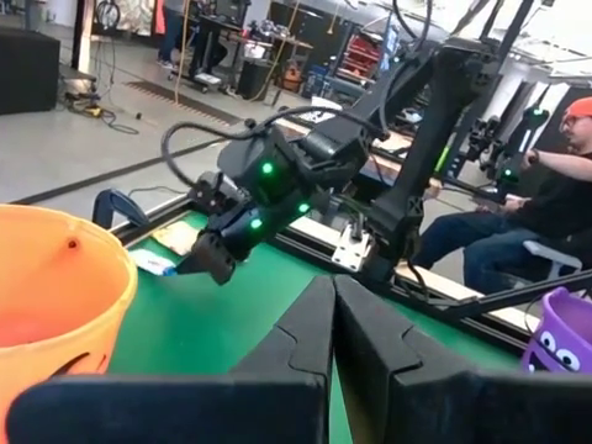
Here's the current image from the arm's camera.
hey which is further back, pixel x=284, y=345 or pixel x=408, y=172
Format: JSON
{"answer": "pixel x=408, y=172"}
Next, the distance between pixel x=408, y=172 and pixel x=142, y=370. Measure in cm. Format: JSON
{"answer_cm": 46}
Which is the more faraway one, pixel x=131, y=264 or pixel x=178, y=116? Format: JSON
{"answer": "pixel x=178, y=116"}
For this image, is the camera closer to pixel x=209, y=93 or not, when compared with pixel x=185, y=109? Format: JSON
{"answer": false}
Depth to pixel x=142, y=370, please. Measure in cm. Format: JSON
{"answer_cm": 41}
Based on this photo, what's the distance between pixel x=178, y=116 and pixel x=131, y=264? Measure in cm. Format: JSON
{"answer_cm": 437}
